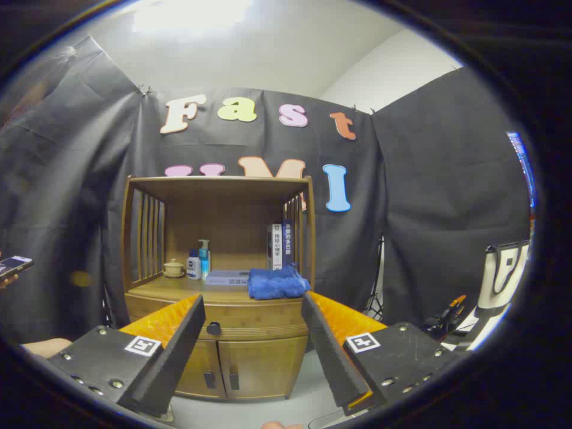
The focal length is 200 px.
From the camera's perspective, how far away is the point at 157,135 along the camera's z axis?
0.836 meters

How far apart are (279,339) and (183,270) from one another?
0.540 m

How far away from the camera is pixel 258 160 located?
38.61 inches

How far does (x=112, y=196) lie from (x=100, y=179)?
125 mm

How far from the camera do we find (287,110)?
110.1 cm

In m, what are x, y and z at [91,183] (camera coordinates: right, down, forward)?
(-0.865, -0.181, 0.537)

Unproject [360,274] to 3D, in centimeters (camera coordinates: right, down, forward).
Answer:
(47.5, 41.9, 110.2)

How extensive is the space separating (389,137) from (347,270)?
1.095 m

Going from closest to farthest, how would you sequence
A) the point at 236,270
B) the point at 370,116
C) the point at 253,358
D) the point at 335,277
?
the point at 253,358, the point at 236,270, the point at 335,277, the point at 370,116

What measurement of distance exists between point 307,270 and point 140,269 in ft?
1.755

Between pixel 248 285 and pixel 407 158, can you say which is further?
pixel 407 158

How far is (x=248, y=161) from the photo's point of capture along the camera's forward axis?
3.161 ft

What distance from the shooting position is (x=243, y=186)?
0.599 metres

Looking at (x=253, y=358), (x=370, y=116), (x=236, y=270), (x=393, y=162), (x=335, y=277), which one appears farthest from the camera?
(x=370, y=116)

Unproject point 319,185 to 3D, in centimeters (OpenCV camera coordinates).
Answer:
(19.0, -18.7, 106.7)

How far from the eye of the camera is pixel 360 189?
114.3 cm

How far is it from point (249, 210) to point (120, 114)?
1.015m

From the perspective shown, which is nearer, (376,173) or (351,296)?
(351,296)

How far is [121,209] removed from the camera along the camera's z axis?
686 millimetres

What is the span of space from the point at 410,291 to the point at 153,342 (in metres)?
1.333

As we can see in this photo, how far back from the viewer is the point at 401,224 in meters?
1.078

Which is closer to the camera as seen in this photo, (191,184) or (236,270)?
(191,184)

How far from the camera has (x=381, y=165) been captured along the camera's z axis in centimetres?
124.6
